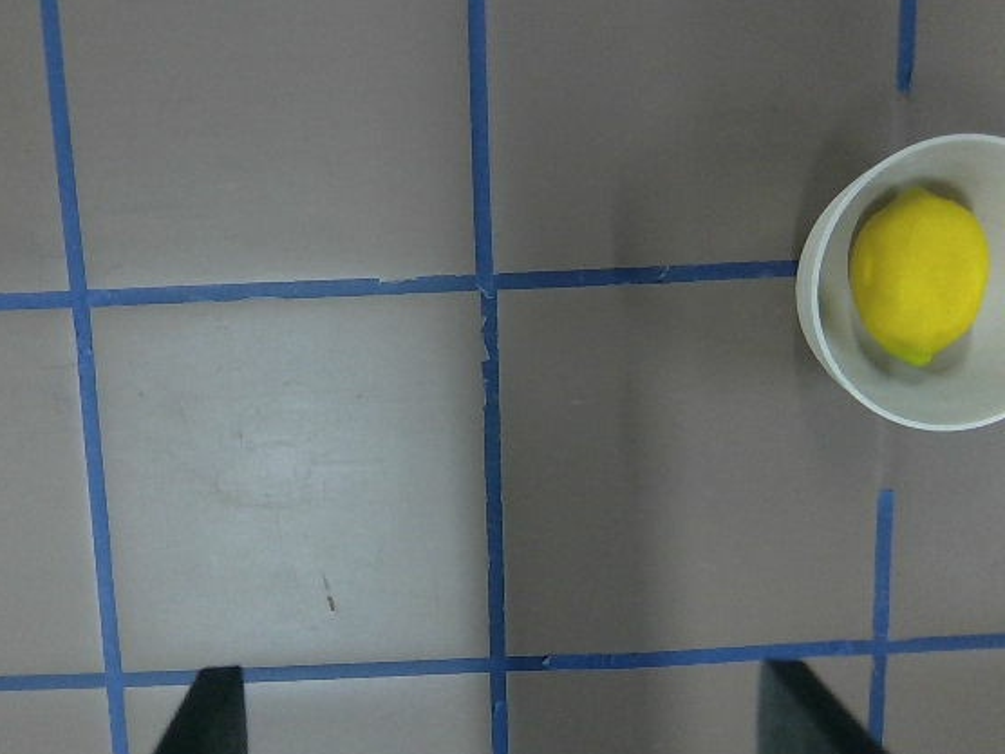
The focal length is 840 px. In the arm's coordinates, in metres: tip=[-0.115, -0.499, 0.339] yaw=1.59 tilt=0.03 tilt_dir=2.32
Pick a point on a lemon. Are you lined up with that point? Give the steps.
Lemon: pixel (919, 275)
Spot straight below the gripper: (444, 420)
Error right in the image ≈ 0.248 m
Error up in the image ≈ 0.081 m
Image right, in the arm's axes = (cos(yaw), sin(yaw)) = (cos(1.59), sin(1.59)) = (-0.019, 1.000)
Image up, in the arm's axes = (-sin(yaw), cos(yaw)) = (-1.000, -0.019)
Move = error right × image right + error up × image up = 0.248 × (-0.019, 1.000) + 0.081 × (-1.000, -0.019) = (-0.086, 0.246) m
Goal = tip + move = (-0.115, -0.499) + (-0.086, 0.246) = (-0.201, -0.253) m
Length of the move = √((-0.086)² + 0.246²) = 0.261 m
Lined up (within 0.02 m)? 0.261 ≥ 0.02, so no
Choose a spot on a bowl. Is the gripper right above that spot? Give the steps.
Bowl: pixel (825, 351)
Spot straight below the gripper: (444, 420)
Error right in the image ≈ 0.196 m
Error up in the image ≈ 0.042 m
Image right, in the arm's axes = (cos(yaw), sin(yaw)) = (cos(1.59), sin(1.59)) = (-0.019, 1.000)
Image up, in the arm's axes = (-sin(yaw), cos(yaw)) = (-1.000, -0.019)
Move = error right × image right + error up × image up = 0.196 × (-0.019, 1.000) + 0.042 × (-1.000, -0.019) = (-0.046, 0.195) m
Goal = tip + move = (-0.115, -0.499) + (-0.046, 0.195) = (-0.161, -0.304) m
Length of the move = √((-0.046)² + 0.195²) = 0.200 m
Lined up (within 0.02 m)? 0.200 ≥ 0.02, so no
